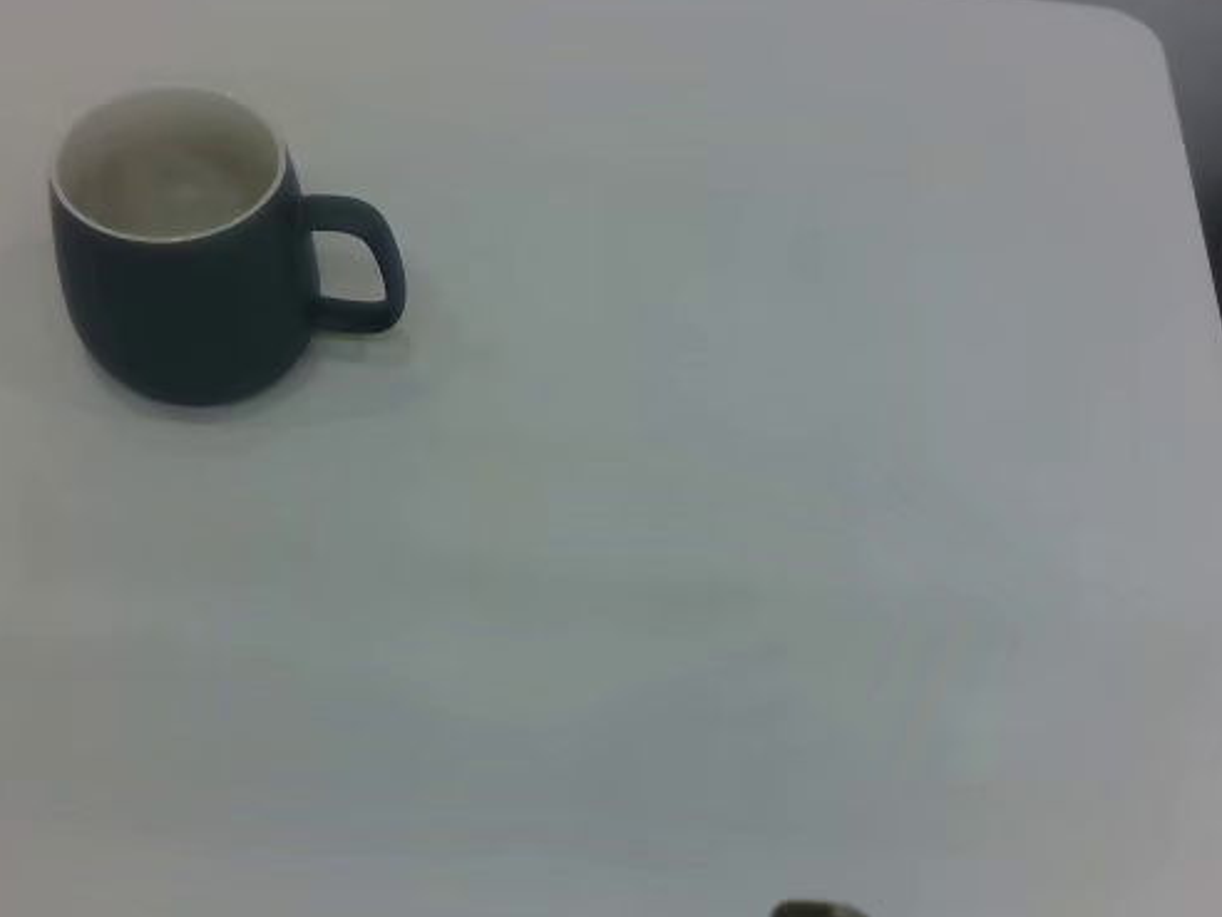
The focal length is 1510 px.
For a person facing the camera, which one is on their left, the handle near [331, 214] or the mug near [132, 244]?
the handle
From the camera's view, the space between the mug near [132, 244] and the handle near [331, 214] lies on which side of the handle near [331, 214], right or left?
left
